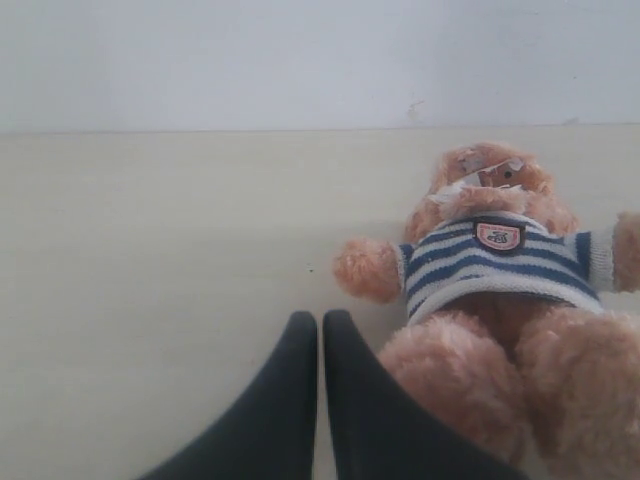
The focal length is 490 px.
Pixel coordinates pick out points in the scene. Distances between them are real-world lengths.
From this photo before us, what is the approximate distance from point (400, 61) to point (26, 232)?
46.1cm

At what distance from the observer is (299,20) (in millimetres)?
590

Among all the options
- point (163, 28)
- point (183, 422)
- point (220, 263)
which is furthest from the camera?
point (163, 28)

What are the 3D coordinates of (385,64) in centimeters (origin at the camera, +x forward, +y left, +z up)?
(62.4, -8.5, 19.4)

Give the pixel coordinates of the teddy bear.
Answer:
(500, 290)

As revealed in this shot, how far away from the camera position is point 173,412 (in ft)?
1.03

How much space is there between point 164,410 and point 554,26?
0.59 metres

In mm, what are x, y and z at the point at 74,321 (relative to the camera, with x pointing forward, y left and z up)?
(381, 187, -80)

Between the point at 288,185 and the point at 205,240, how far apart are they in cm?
12.7

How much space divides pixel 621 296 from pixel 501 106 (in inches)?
13.15

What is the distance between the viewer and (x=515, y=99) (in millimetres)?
654

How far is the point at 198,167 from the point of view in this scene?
1.945 ft

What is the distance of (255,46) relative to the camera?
0.61m

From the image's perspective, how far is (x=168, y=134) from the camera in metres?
0.67

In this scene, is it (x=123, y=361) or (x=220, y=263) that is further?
(x=220, y=263)

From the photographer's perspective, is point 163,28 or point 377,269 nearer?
point 377,269

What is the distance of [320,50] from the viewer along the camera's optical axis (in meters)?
0.61

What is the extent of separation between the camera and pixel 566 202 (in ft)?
1.71
